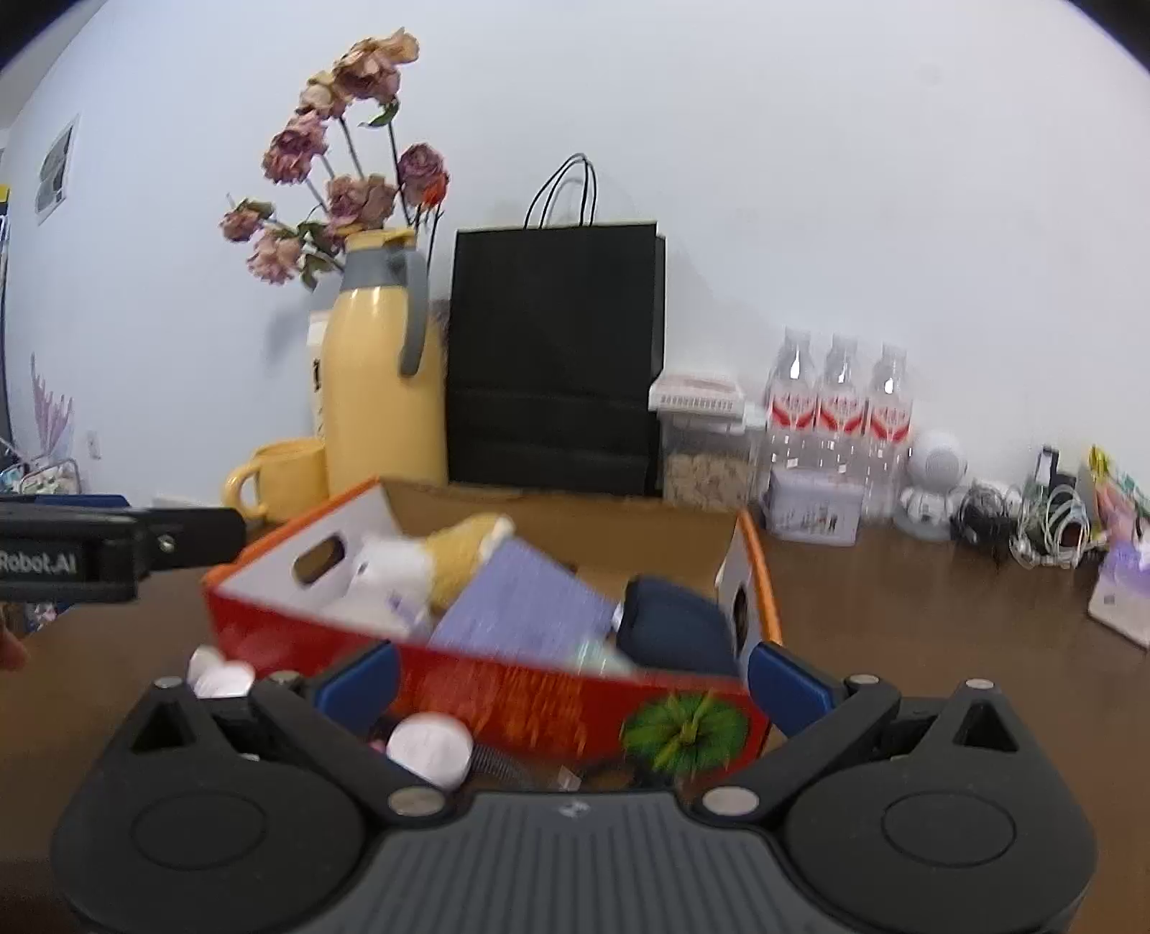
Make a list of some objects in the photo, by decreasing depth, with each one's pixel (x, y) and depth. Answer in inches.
clear plastic bottle: [790, 399], 23.1 in
black paper bag: [555, 341], 22.9 in
clear plastic bottle: [841, 419], 22.5 in
clear plastic container: [709, 463], 22.0 in
dried pink flower: [239, 224], 21.7 in
clear plastic bottle: [890, 403], 21.6 in
yellow mug: [290, 475], 20.9 in
dried pink flower: [274, 259], 19.9 in
yellow thermos jug: [382, 364], 19.2 in
dried pink flower: [369, 201], 19.0 in
dried pink flower: [420, 166], 18.5 in
dried pink flower: [290, 155], 17.3 in
dried pink flower: [321, 95], 16.7 in
yellow and white plush toy: [394, 583], 14.3 in
red cardboard box: [263, 606], 10.0 in
white round lid: [438, 748], 9.1 in

